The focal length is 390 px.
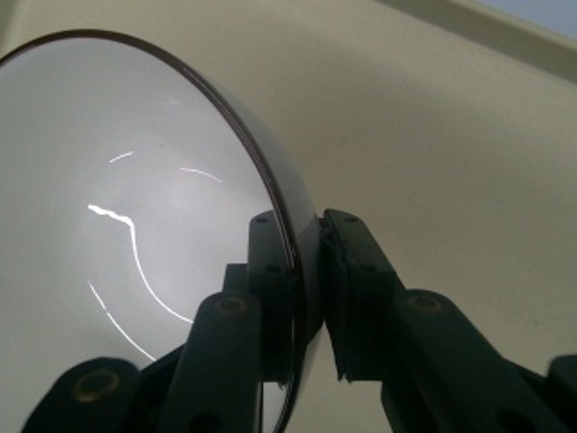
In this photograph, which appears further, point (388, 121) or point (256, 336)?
point (388, 121)

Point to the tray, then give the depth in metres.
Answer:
[473, 163], 0.158 metres

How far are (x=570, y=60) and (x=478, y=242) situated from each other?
0.231ft

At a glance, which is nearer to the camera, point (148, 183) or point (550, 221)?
point (148, 183)

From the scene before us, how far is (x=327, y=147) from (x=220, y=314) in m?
0.123

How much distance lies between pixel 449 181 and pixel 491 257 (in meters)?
0.034

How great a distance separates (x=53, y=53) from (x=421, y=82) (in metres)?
0.133

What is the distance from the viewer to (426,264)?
0.165m

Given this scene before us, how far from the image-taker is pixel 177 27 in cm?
19.4

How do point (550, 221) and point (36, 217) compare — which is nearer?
point (36, 217)

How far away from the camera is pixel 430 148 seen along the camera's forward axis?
16.2cm

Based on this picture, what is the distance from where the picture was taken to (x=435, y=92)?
0.161 metres

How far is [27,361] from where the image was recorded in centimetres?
11.4

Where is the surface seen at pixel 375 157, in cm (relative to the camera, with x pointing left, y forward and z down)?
(-3.7, 16.9, -2.5)

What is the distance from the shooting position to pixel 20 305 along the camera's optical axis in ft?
0.378

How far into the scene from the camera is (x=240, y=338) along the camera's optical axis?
6.1cm

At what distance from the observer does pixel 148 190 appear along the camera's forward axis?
0.415 ft

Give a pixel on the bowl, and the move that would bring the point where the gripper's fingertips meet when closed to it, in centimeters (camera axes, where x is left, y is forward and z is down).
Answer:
[94,235], offset (6.8, 1.5, -0.2)

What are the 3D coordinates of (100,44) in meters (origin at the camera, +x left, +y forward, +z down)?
(0.041, 0.082, -0.037)
